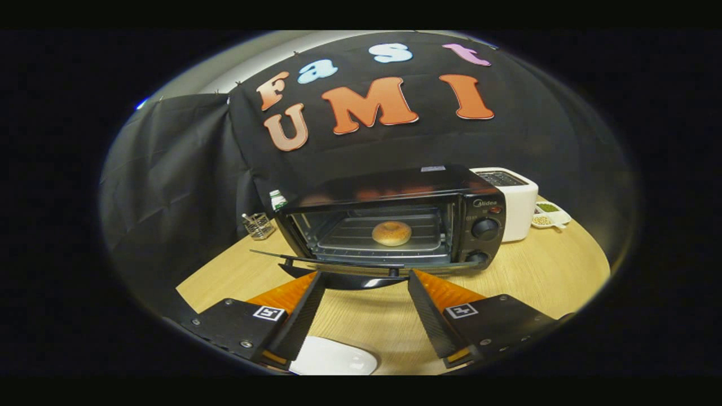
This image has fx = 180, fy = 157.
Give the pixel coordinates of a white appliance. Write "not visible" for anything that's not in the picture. (514,203)
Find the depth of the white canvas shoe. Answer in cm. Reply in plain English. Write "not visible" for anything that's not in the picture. not visible
